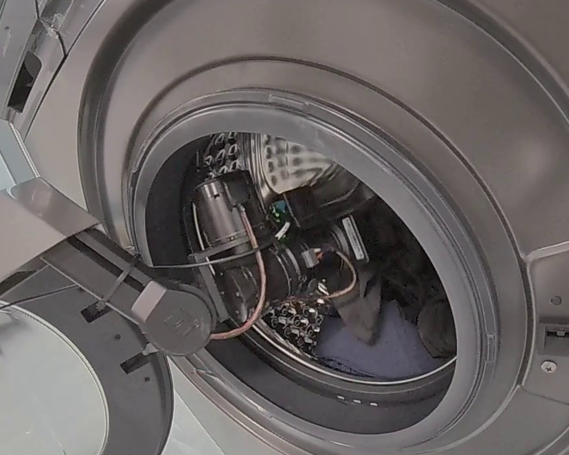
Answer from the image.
What's the camera depth reading for point (428,451)?
A: 9 in
B: 14 in
=> A: 9 in
What's the camera depth reading for point (31,123)?
A: 51 in
B: 13 in
C: 21 in
D: 32 in
=> B: 13 in
What's the camera depth reading for point (45,353)?
A: 13 in
B: 20 in
=> A: 13 in
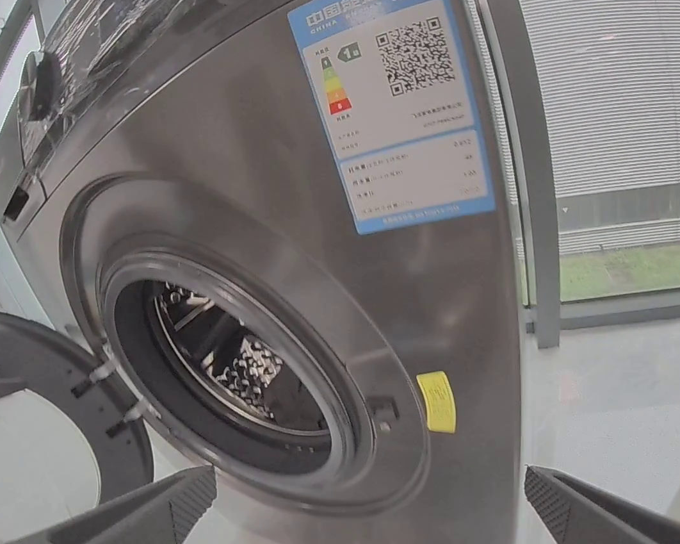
What's the camera depth reading for point (226,446)?
A: 27 in
B: 16 in
=> B: 16 in
What's the camera depth reading for point (551,402)?
A: 89 in
B: 26 in
C: 48 in
D: 14 in
=> B: 26 in
What's the camera depth reading for point (131,354)?
A: 10 in
B: 15 in
C: 21 in
D: 31 in
=> B: 15 in
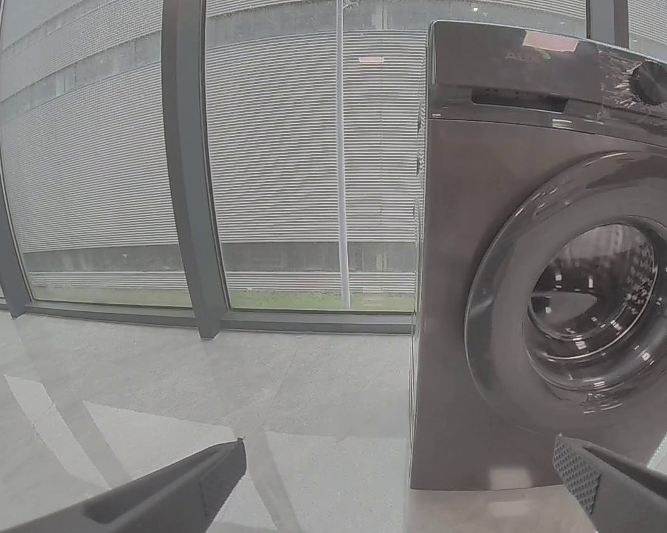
What's the camera depth reading for point (184,23)?
A: 37 in
B: 23 in
=> A: 37 in
What's the camera depth reading for point (341,400)?
A: 21 in
B: 36 in
=> B: 36 in
What's the camera depth reading for point (636,372)?
A: 16 in
B: 7 in
C: 10 in
D: 24 in
=> A: 16 in
